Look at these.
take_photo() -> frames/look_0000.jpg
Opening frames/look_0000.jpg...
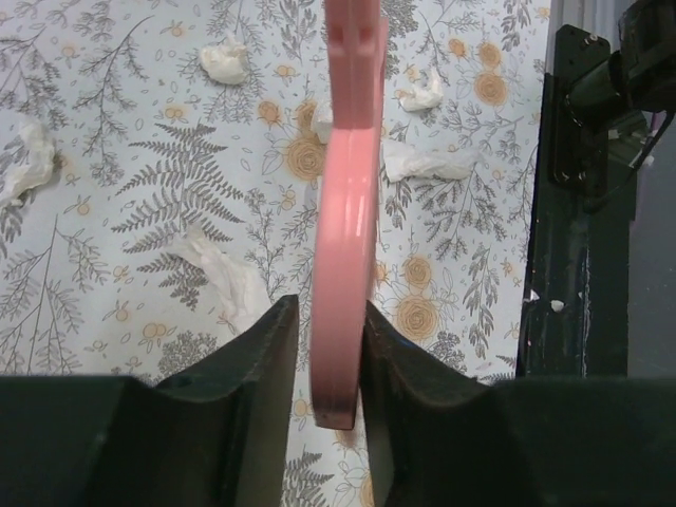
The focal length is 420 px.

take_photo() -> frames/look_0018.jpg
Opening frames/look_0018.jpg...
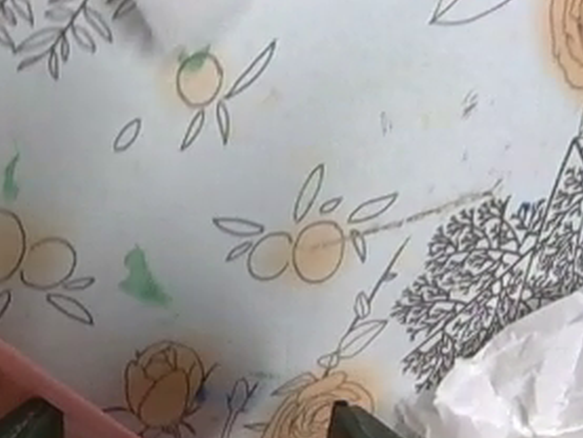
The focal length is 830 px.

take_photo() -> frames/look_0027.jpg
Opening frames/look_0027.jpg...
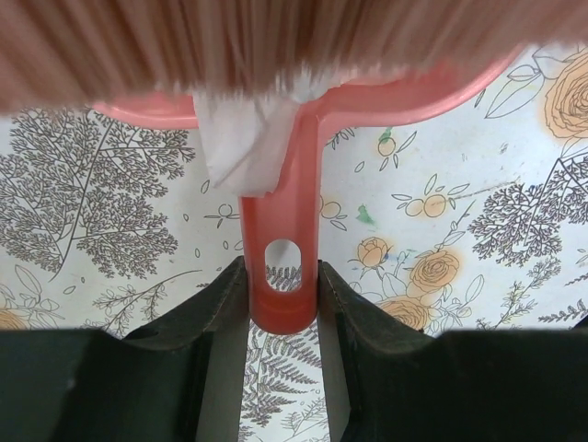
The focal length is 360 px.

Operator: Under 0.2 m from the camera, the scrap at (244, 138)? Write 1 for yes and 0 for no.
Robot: 1
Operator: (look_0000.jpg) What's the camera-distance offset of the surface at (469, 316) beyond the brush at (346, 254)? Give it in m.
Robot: 0.284 m
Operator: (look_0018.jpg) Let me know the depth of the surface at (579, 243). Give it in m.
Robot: 0.190 m
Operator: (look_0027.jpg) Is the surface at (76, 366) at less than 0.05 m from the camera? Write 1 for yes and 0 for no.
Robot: 1
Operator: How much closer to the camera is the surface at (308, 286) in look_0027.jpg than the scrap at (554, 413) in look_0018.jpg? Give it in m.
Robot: 0.094 m
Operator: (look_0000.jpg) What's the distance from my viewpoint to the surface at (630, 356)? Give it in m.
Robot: 0.425 m
